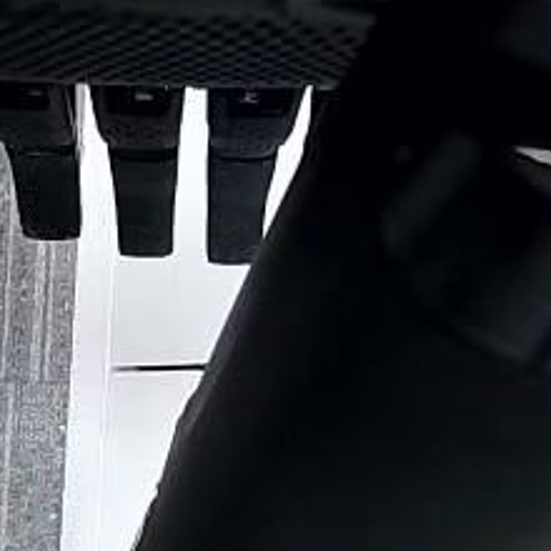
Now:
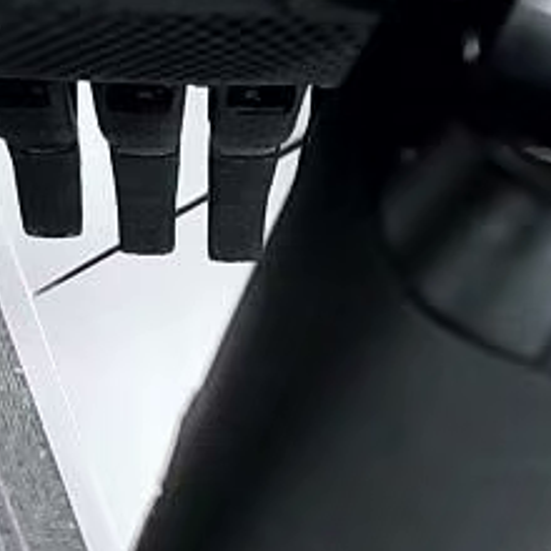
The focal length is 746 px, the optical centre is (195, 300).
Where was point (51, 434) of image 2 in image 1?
[68, 503]
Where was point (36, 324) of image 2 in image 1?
[100, 396]
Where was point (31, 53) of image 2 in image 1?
on the gripper
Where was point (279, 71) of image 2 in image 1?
on the gripper
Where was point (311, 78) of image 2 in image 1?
on the gripper
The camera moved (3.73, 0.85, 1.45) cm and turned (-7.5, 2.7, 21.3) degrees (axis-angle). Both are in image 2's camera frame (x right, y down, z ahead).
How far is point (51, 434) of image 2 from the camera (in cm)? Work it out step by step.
Match in image 1: (68, 503)
Lens distortion: small
With the camera's turn undone = (68, 503) rotated by (7.5, -2.7, -21.3) degrees = (100, 442)
Disparity in x = 100 - 51 = 49 px
Pixels from centre = 100 - 195 = -95 px
Depth = (focal length * move right - pixels from centre * move ahead) / disparity = (746 * 3.73 - (-95) * 1.45) / 49 = (2782.58 - (-137.75)) / 49 = 2920.33 / 49 = 59.6 cm
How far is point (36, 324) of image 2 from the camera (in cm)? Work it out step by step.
Match in image 1: (100, 396)
Lens distortion: small
With the camera's turn undone = (100, 396) rotated by (7.5, -2.7, -21.3) degrees = (89, 334)
Disparity in x = 89 - 36 = 53 px
Pixels from centre = 89 - 195 = -106 px
Depth = (focal length * move right - pixels from centre * move ahead) / disparity = (746 * 3.73 - (-106) * 1.45) / 53 = (2782.58 - (-153.7)) / 53 = 2936.28 / 53 = 55.4 cm
